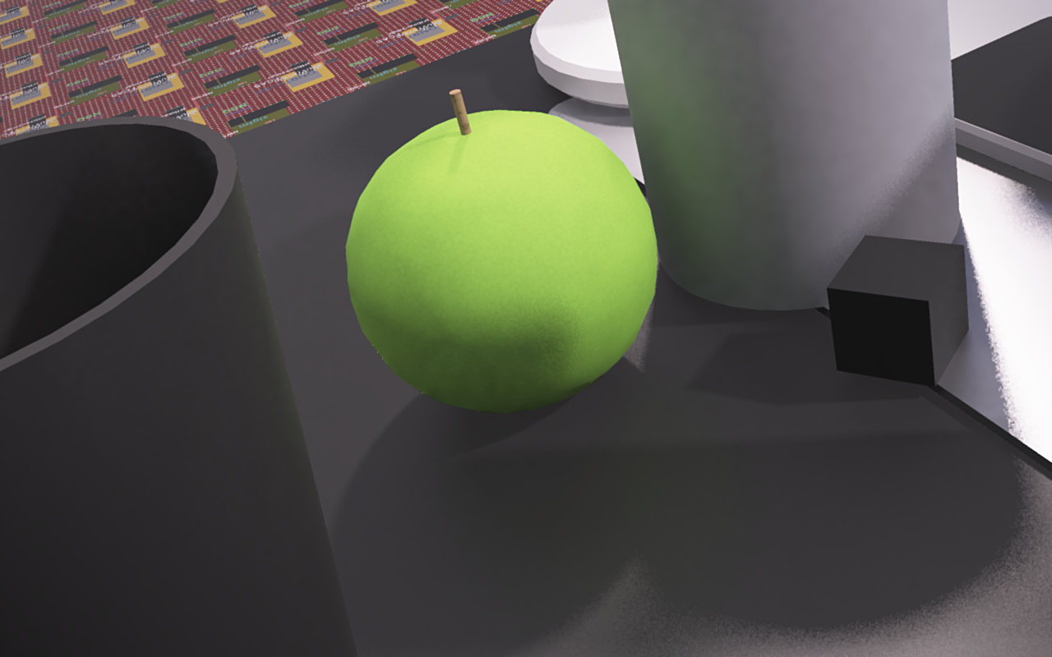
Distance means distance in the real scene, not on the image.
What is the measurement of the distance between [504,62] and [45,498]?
37.8 centimetres

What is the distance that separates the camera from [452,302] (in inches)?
10.95

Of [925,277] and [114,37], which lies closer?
[925,277]

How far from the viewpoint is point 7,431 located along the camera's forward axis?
16.3 centimetres

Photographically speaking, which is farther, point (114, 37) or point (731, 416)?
point (114, 37)

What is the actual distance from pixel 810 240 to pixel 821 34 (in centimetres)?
5.1

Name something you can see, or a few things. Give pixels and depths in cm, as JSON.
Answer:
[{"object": "block", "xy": [899, 309], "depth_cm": 27.9}]

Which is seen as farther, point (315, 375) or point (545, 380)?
point (315, 375)

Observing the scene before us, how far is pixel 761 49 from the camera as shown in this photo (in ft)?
0.939

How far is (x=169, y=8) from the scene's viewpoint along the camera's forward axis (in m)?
3.702

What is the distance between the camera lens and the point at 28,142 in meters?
0.230

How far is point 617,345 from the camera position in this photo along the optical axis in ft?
0.971

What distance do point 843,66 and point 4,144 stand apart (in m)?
0.175

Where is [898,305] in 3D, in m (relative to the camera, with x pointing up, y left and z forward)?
(0.005, -0.080, 0.278)

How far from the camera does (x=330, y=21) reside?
10.651ft

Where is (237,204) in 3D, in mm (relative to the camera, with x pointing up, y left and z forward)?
(18, 43, 192)

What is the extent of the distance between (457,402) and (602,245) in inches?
2.01

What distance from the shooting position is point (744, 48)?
28.7cm
